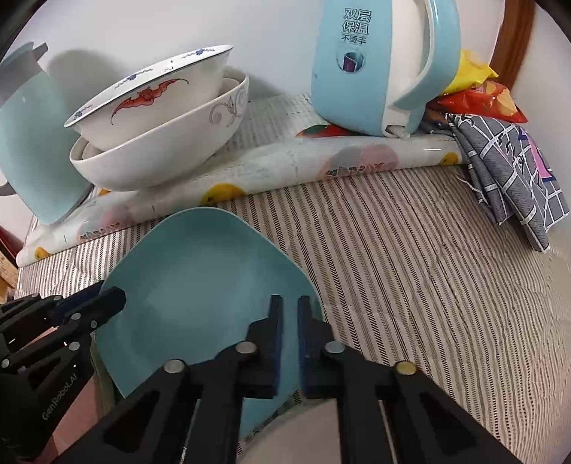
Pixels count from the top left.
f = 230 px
Question: Could you estimate how far the point at (416, 135) is from the camera? In inches, please. Number only.
Answer: 8.1

Question: From where the camera is, is the point at (415, 257) the more distant one compared to the point at (182, 117)?
Answer: Yes.

Question: Judging from the image, how far is the point at (416, 135) from the point at (440, 127)? In inches, please. Number only.
Answer: 2.7

Question: What's the camera's distance to the point at (369, 122)? In inches, please. Number only.
Answer: 8.3

Question: I need to know: is the point at (440, 127) nearer the camera than the point at (164, 207) is?
Answer: No.

Question: the depth at the point at (303, 268)? In inches, please. Number only.
Answer: 6.4

Question: Could you tell me how far apart the point at (164, 207) and the point at (369, 122) really are? In inches, please. Number only.
Answer: 8.4

Question: How distant is the point at (415, 257) from the point at (303, 268)? In inches, please. Number only.
Answer: 3.6

